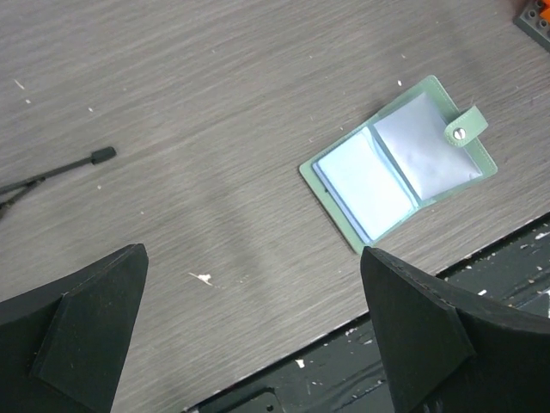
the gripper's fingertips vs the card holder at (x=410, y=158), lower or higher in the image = lower
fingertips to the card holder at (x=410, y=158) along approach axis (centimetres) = 18
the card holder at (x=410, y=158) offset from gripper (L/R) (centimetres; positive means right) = 15
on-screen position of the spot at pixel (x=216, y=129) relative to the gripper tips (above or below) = above
